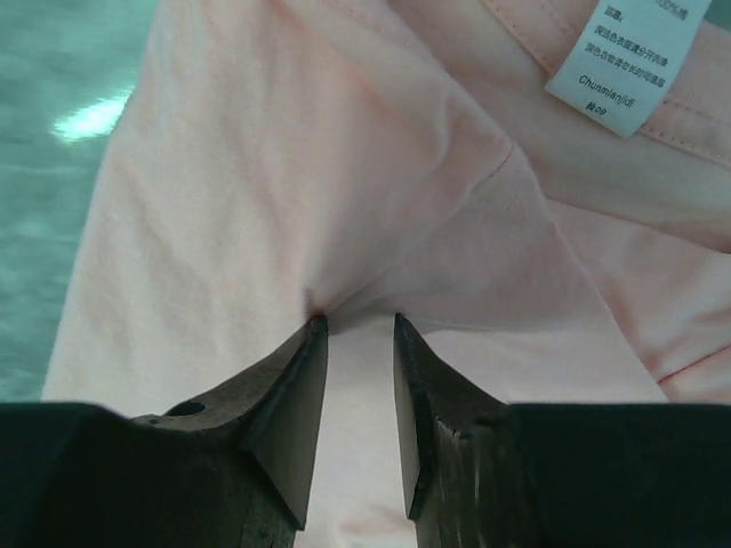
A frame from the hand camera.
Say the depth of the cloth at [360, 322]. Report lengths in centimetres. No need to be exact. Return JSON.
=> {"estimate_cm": 15}
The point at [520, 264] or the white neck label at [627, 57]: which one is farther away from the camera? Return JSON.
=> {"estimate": "point at [520, 264]"}
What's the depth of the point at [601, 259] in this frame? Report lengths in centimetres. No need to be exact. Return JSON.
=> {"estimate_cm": 14}
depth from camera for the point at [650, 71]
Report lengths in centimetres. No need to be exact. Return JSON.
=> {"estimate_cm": 11}
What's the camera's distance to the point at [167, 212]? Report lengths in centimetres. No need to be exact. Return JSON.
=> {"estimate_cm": 14}
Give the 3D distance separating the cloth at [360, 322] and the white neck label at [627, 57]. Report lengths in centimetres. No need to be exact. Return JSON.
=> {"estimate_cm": 11}
